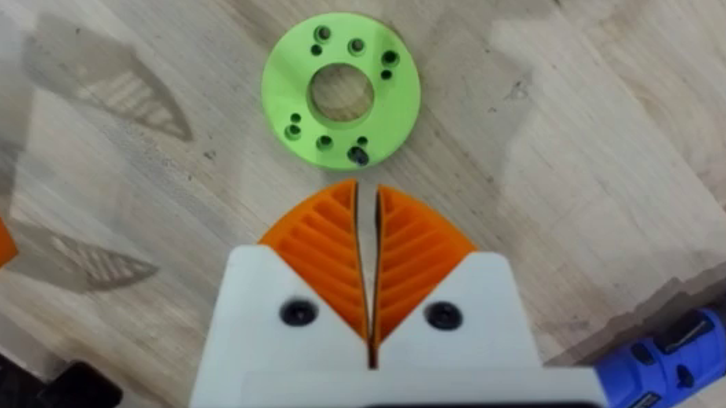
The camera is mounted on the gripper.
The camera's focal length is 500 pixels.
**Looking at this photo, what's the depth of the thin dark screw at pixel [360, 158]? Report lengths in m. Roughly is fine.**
0.29 metres

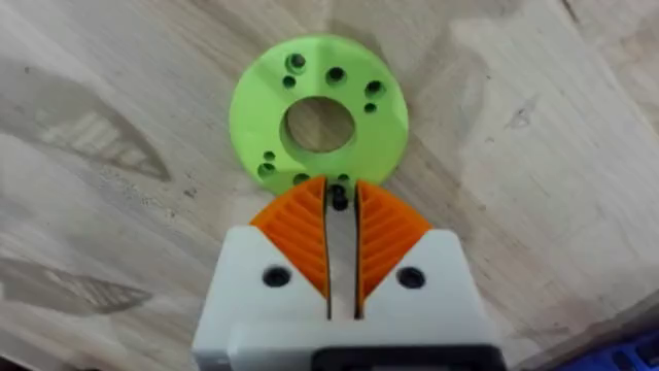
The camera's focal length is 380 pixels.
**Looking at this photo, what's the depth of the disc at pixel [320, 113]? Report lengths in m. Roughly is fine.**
0.20 metres

